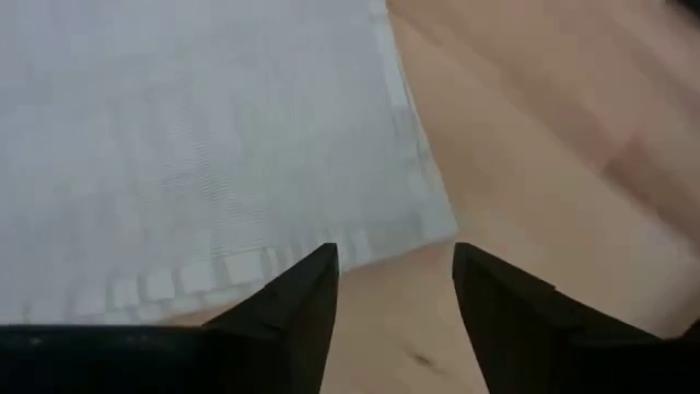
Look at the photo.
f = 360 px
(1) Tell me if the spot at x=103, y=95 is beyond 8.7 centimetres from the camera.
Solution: Yep.
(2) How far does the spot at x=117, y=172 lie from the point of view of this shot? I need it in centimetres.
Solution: 18.4 centimetres.
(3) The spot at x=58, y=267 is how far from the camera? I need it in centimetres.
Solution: 18.8 centimetres.
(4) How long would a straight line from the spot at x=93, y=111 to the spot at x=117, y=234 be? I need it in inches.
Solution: 2.6 inches.
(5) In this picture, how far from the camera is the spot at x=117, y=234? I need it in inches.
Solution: 7.3 inches.
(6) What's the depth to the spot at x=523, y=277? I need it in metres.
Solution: 0.081 metres.
